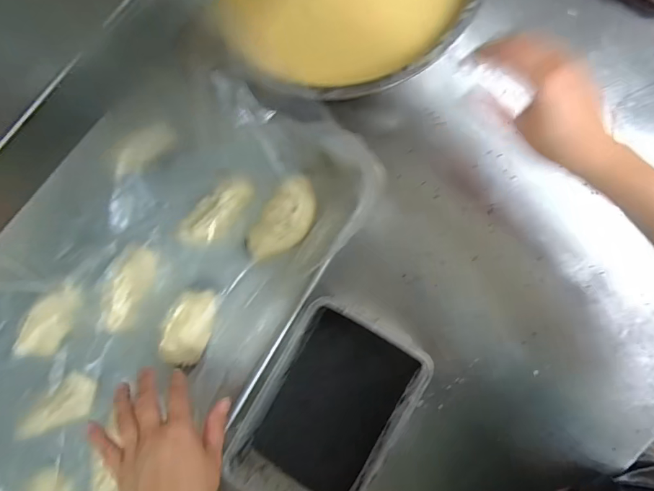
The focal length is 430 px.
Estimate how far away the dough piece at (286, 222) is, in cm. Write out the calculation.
Edges: (309, 180), (253, 257)
Physical size ≈ 10.7 cm
Size in the image = √((309 - 253)² + (257 - 180)²) = 95 px
Distance = focal length × physical size / size in the image = 430 × 10.7 / 95 = 48.4 cm
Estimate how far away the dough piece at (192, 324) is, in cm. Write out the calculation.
Edges: (207, 289), (175, 367)
Physical size ≈ 9.4 cm
Size in the image = √((207 - 175)² + (367 - 289)²) = 84 px
Distance = focal length × physical size / size in the image = 430 × 9.4 / 84 = 48.1 cm
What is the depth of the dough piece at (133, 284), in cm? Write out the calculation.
Edges: (148, 247), (106, 330)
Physical size ≈ 10.5 cm
Size in the image = √((148 - 106)² + (330 - 247)²) = 93 px
Distance = focal length × physical size / size in the image = 430 × 10.5 / 93 = 48.5 cm
